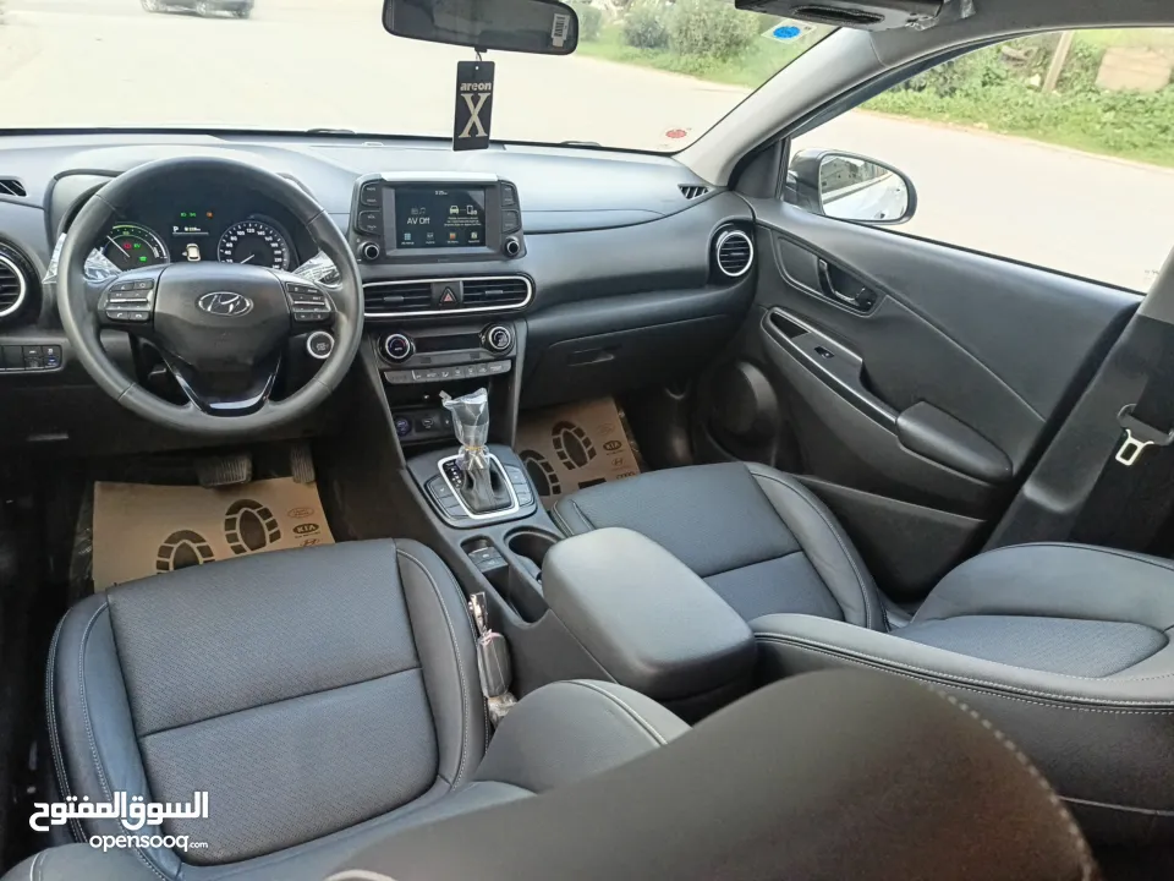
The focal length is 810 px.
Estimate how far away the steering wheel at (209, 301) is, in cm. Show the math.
Edge pixels: (56, 297), (363, 297)
Real size ≈ 42.1 cm
Size in the image = 363 - 56 = 307 px
Depth = focal length · real size / size in the image = 810 · 42.1 / 307 = 111.1 cm
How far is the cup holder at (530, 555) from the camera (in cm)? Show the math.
Edge pixels: (552, 534), (533, 578)
Real size ≈ 7.6 cm
Size in the image = √((552 - 533)² + (578 - 534)²) = 48 px
Depth = focal length · real size / size in the image = 810 · 7.6 / 48 = 128.2 cm
